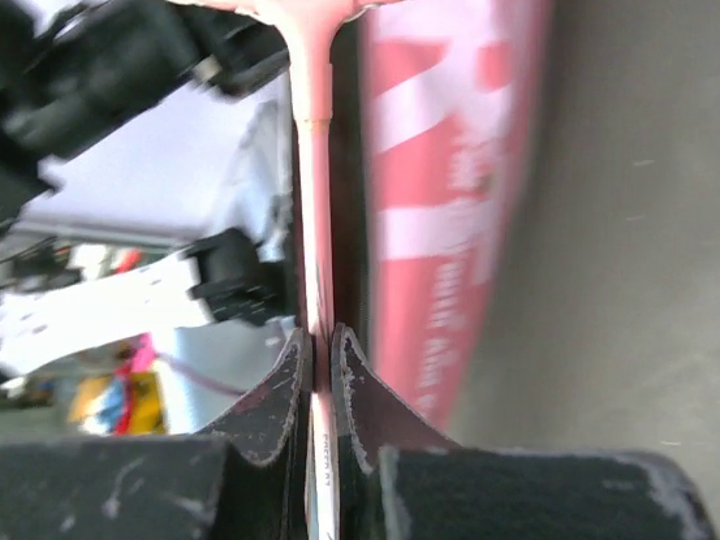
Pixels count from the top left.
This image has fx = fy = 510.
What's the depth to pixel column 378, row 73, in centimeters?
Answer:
27.4 centimeters.
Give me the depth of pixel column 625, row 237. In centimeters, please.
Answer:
32.8 centimeters.
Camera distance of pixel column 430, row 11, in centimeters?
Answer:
26.9 centimeters.
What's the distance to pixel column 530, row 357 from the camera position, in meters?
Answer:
0.376 meters.
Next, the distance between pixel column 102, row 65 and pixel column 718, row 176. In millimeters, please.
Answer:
345 millimeters.
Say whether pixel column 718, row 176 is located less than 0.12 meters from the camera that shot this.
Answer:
No.
